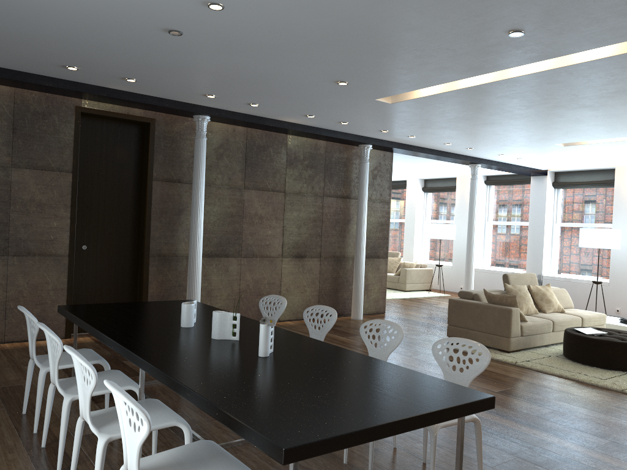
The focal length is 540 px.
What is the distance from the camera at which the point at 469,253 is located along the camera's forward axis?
10.8m

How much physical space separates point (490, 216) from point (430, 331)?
631 cm

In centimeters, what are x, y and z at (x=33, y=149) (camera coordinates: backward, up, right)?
(-626, 98, -323)

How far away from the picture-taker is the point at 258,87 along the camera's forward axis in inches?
235

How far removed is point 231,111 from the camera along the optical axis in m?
7.28

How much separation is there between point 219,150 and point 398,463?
209 inches

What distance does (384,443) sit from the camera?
3.79 meters

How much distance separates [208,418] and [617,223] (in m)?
9.73

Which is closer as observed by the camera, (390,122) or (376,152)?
(390,122)

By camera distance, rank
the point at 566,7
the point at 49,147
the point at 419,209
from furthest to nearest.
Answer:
the point at 419,209 → the point at 49,147 → the point at 566,7

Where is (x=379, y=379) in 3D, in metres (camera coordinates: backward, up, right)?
(-2.74, -0.73, 0.33)

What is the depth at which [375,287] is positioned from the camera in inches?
378

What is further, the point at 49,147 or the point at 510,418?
the point at 49,147

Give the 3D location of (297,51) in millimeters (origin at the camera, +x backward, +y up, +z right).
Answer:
(-4675, 1584, -134)

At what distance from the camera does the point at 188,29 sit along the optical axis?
14.1 ft

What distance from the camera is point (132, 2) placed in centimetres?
379

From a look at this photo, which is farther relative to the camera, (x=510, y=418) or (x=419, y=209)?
(x=419, y=209)

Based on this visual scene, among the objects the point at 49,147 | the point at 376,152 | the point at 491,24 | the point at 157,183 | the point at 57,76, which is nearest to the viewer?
the point at 491,24

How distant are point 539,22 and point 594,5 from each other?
39cm

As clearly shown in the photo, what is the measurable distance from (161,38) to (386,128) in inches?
164

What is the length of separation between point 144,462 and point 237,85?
4465 mm

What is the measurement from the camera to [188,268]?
7.22 meters

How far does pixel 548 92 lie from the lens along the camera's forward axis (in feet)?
18.4
